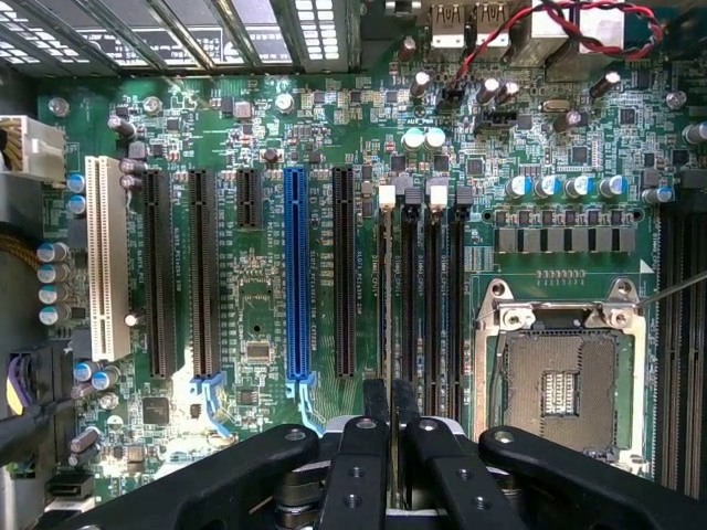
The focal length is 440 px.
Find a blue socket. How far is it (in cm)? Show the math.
Pixel: (295, 277)
Opposite edges: (295, 167), (298, 381)
Span in the image = sqrt((298 - 295)^2 + (381 - 167)^2) = 214 px
Actual span ≈ 9.0 cm
Depth = focal length * actual span / span in the image = 440 * 9.0 / 214 = 18.5 cm
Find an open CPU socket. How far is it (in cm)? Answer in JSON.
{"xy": [558, 387], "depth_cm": 19.2}
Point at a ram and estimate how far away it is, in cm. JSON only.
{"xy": [387, 299], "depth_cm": 18.5}
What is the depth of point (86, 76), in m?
0.19
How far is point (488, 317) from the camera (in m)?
0.19
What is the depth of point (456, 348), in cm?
19.0
